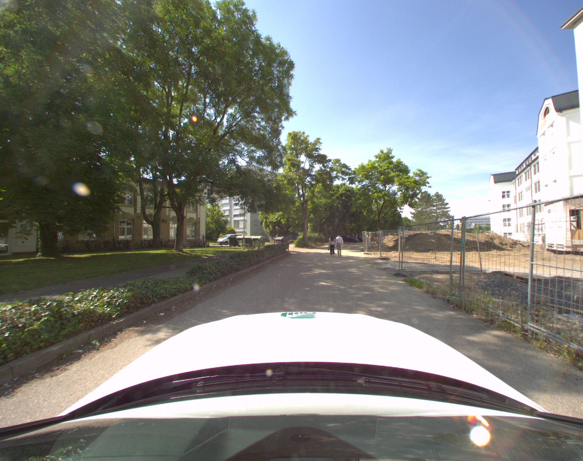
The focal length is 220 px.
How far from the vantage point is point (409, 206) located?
73.0 feet

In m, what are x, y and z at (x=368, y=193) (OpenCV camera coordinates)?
(9.84, -4.77, 29.60)

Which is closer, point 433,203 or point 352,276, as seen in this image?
point 352,276

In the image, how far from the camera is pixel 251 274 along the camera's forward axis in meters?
8.35

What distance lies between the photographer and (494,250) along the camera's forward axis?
63.9ft

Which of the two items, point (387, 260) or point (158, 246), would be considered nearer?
point (387, 260)

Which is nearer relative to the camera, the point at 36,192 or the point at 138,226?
the point at 36,192

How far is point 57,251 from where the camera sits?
13734 millimetres

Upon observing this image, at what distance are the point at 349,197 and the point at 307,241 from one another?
48.2ft

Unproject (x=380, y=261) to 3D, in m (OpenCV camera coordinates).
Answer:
(5.27, 2.01, 13.56)

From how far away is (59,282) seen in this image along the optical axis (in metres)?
6.47

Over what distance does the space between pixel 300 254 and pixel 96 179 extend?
14.4m

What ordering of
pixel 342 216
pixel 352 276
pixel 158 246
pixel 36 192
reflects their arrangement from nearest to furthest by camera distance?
pixel 352 276 < pixel 36 192 < pixel 158 246 < pixel 342 216

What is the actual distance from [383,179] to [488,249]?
12724mm

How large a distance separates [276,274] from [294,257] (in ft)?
22.2

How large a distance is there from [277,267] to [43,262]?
1193 cm

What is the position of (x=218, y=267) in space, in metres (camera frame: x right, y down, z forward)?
(-2.51, 1.22, 7.08)

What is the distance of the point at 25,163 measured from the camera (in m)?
8.84

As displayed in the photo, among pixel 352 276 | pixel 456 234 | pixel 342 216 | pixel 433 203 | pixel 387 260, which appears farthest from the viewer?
pixel 433 203

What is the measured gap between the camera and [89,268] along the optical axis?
8.69 m

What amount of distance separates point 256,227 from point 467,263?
50.4 m

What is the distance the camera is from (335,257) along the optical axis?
1593 cm

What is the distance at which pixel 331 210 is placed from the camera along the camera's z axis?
101 ft
